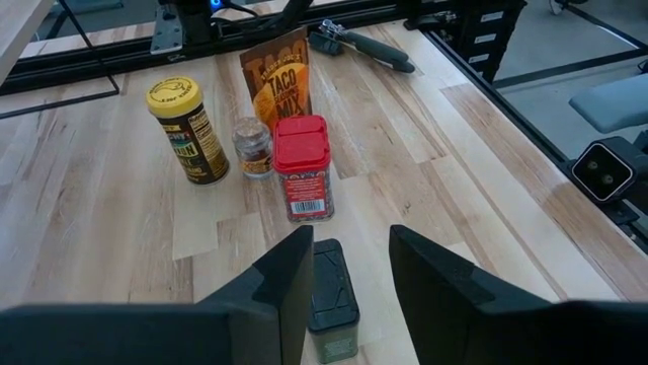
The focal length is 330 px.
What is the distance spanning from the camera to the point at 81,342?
0.115 ft

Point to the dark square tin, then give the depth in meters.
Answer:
(331,310), 0.188 meters

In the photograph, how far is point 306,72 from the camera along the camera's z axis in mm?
364

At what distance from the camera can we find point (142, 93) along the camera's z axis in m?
0.493

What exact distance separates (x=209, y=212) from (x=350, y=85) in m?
0.266

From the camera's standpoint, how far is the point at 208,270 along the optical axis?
299mm

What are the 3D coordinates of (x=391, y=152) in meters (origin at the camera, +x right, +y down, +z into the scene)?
(0.075, -0.038, 0.380)

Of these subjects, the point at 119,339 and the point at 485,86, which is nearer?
the point at 119,339

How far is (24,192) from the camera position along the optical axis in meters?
0.377

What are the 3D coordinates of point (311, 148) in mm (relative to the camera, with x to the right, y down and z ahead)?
(-12, -31, 275)

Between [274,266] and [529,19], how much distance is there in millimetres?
2777

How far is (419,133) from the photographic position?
398mm

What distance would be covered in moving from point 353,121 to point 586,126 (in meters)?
1.606

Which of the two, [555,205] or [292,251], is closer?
[292,251]

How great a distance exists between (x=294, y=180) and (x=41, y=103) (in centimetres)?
47.4

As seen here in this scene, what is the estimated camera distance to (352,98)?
451 mm

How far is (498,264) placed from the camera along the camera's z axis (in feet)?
0.934

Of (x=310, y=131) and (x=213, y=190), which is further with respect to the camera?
(x=213, y=190)
